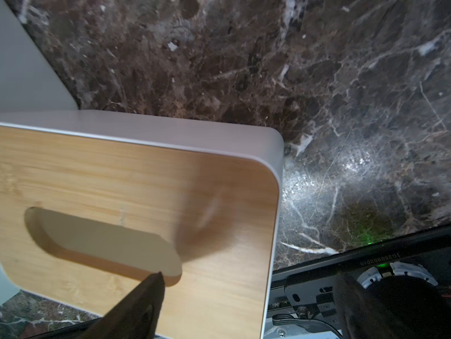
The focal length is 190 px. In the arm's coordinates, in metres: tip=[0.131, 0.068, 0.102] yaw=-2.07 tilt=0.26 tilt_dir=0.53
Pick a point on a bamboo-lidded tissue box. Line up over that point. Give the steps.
Bamboo-lidded tissue box: at (115, 197)
Where the gripper would land: (251, 270)
Gap right in the image ≈ -0.079 m
Gap up in the image ≈ 0.032 m
Image right, in the arm's axes = (cos(yaw), sin(yaw)) = (cos(-2.07), sin(-2.07)) = (-0.479, -0.878)
Image up, in the arm's axes = (-sin(yaw), cos(yaw)) = (0.878, -0.479)
Move = gap right · image right + gap up · image up = -0.079 · (-0.479, -0.878) + 0.032 · (0.878, -0.479) = (0.066, 0.054) m
Goal = tip + move = (0.131, 0.068) + (0.066, 0.054) = (0.197, 0.122) m
Length of the move = √(0.066² + 0.054²) = 0.085 m
Lined up to begin with (within 0.02 m)? 0.085 ≥ 0.02, so no
